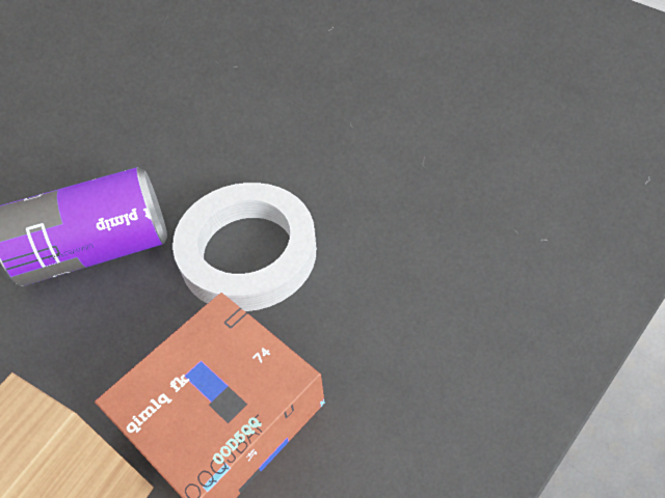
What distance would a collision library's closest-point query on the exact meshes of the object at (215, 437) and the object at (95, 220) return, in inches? around 4 in
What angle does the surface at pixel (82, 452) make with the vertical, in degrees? around 0°
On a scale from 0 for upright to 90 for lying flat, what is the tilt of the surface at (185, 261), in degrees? around 90°
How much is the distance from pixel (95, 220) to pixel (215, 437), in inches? around 8 in
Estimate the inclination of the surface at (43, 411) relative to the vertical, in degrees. around 90°
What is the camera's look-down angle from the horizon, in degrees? around 54°
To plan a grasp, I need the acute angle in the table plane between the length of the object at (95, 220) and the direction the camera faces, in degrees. around 73°
